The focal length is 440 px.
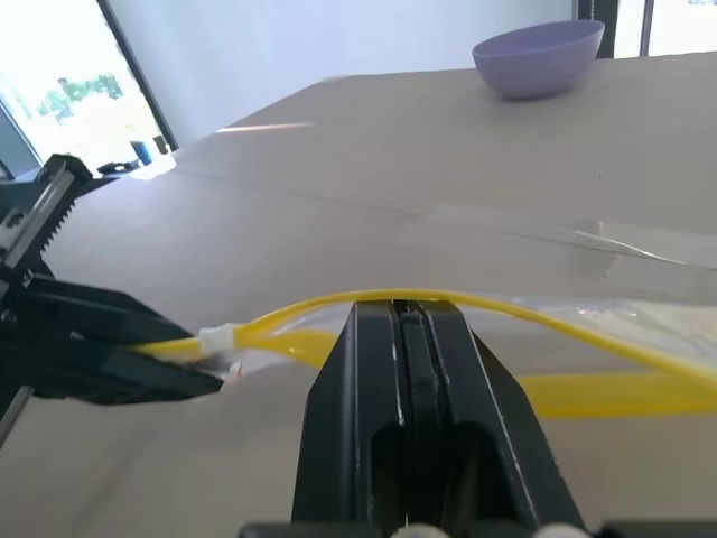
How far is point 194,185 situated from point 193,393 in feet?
1.406

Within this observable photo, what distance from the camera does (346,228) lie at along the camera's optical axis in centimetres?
34.3

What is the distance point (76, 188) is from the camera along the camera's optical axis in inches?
6.66

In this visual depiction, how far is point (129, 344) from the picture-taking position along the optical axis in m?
0.154

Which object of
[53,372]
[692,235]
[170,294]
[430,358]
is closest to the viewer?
[430,358]

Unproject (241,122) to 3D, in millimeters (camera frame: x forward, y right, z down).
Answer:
(742, -190, -251)

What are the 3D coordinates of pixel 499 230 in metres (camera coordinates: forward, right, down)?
(0.291, 0.096, -0.027)

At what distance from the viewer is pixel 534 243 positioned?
270 mm

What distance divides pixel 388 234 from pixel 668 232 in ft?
0.558

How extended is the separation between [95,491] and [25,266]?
107 mm

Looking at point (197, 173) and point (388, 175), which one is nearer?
point (388, 175)

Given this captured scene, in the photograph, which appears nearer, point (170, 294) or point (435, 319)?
point (435, 319)

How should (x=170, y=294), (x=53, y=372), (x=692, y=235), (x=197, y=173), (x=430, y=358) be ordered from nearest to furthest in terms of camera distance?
(x=430, y=358)
(x=53, y=372)
(x=692, y=235)
(x=170, y=294)
(x=197, y=173)

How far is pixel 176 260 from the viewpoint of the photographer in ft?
1.218

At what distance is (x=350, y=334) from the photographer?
0.245ft

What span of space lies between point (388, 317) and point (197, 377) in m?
0.101

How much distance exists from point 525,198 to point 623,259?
3.61 inches

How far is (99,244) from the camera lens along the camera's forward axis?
0.445m

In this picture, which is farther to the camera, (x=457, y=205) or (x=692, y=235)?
(x=457, y=205)

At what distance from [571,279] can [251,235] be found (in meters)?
0.249

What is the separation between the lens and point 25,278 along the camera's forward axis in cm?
15.6

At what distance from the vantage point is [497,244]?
0.914ft

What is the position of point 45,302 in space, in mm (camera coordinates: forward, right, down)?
(154, -110, 11)
